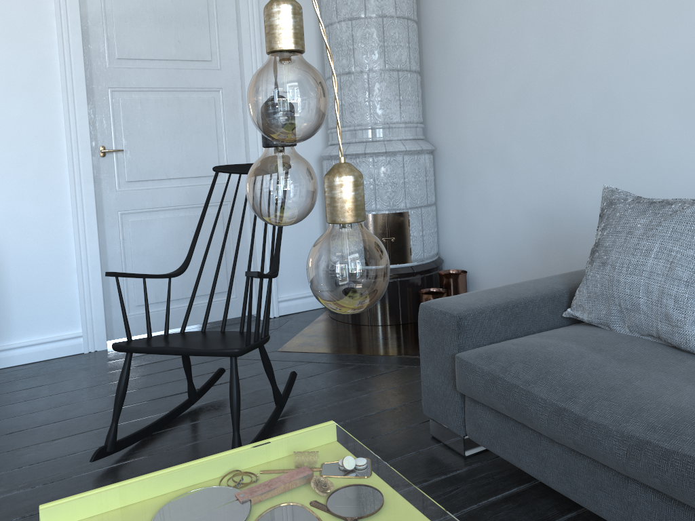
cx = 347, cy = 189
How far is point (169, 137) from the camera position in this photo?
362 centimetres

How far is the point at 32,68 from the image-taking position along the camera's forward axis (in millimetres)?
3224

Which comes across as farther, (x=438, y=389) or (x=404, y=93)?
(x=404, y=93)

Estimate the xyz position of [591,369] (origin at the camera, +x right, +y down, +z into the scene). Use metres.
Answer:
(0.67, 0.49, 1.64)

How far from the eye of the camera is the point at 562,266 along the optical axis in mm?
2994

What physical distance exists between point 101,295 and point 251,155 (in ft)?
3.93

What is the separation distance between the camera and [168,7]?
11.8 feet

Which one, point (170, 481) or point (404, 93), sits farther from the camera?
point (170, 481)

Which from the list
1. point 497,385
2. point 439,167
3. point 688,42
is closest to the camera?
point 497,385

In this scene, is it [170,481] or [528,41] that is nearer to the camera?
[528,41]

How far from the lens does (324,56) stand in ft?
12.4

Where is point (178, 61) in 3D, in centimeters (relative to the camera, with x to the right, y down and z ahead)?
(-103, -78, 365)

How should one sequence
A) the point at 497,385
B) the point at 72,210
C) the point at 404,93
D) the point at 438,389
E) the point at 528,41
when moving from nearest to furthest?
the point at 497,385 → the point at 438,389 → the point at 528,41 → the point at 72,210 → the point at 404,93

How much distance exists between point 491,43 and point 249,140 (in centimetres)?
158

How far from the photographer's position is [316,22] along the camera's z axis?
402cm

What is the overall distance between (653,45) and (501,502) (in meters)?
1.87

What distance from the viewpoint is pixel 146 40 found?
355 centimetres

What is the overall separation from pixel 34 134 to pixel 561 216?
280 cm

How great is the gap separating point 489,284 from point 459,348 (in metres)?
1.65

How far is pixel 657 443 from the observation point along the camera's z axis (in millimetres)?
1292

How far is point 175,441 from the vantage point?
86.4 inches

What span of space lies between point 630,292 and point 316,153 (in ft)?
8.23

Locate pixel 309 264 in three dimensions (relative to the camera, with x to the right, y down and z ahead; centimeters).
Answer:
(-3, 7, 52)
